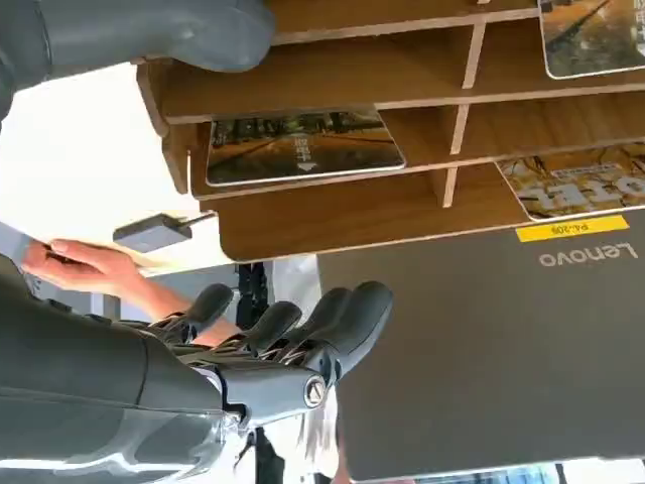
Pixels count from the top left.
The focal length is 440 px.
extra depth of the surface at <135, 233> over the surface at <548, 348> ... 6.5 in
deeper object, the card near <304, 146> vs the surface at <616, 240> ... the surface at <616, 240>
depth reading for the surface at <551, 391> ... 10.0 in
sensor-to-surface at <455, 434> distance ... 9.6 in
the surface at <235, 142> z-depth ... 5.1 in
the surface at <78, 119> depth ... 11.0 in
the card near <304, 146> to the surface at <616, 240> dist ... 10.9 in
